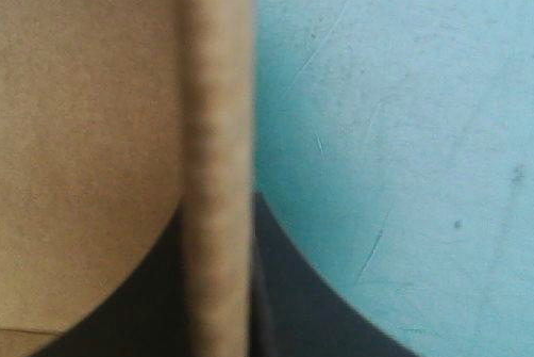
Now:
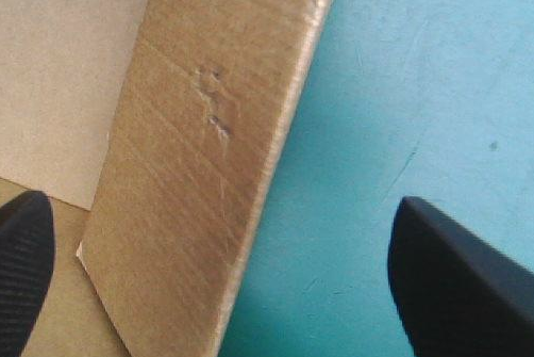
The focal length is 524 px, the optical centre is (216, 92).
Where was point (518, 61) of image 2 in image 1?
[472, 139]
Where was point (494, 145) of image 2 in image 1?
[457, 224]
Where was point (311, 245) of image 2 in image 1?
hidden
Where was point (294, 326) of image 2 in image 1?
out of view
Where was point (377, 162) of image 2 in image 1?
[345, 247]
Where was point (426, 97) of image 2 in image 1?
[387, 178]
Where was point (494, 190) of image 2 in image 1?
[462, 270]
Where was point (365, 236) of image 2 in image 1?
hidden
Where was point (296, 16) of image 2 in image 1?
moved
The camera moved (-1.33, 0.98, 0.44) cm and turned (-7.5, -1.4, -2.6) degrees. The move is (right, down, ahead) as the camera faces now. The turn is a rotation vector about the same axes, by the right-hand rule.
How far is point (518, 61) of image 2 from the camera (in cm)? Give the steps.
Match in image 1: (472, 139)
Lens distortion: small
Corrected for the turn = (472, 139) rotated by (7.5, 1.4, 2.6) degrees = (486, 82)
Shift in x = 486 - 518 = -32 px
Pixels from centre = 486 - 216 = 270 px
Depth = (focal length * move right - pixels from centre * move ahead) / shift = (524 * (-1.33) - 270 * 0.44) / (-32) = (-696.92 - 118.8) / (-32) = -815.72 / (-32) = 25.5 cm
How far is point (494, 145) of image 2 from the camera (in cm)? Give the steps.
Match in image 1: (457, 224)
Lens distortion: small
Corrected for the turn = (457, 224) rotated by (7.5, 1.4, 2.6) degrees = (462, 165)
Shift in x = 462 - 494 = -32 px
Pixels from centre = 462 - 216 = 246 px
Depth = (focal length * move right - pixels from centre * move ahead) / shift = (524 * (-1.33) - 246 * 0.44) / (-32) = (-696.92 - 108.24) / (-32) = -805.16 / (-32) = 25.2 cm
